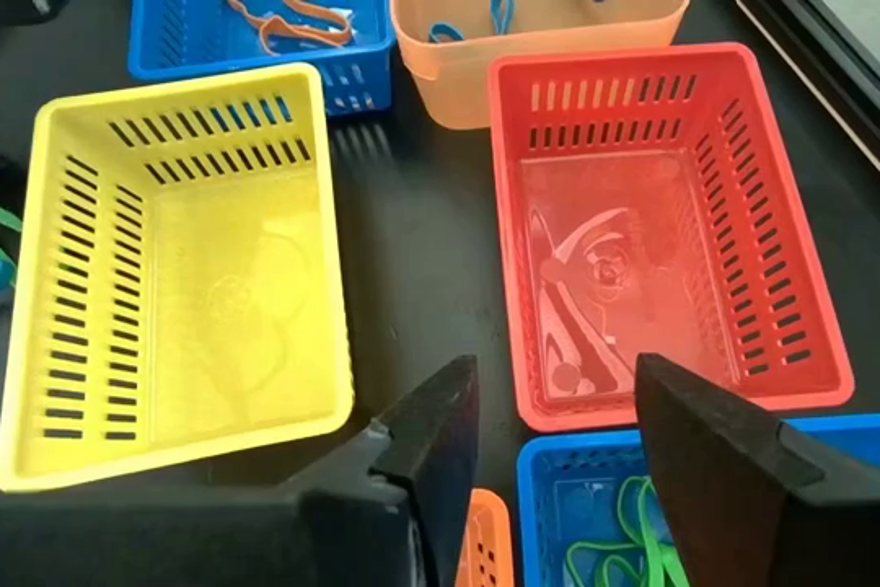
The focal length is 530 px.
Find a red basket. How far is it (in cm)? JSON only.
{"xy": [665, 229], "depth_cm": 25.5}
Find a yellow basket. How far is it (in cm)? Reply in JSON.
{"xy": [178, 268], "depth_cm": 24.7}
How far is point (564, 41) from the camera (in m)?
0.217
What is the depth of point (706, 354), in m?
0.234
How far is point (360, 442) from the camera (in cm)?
6.9
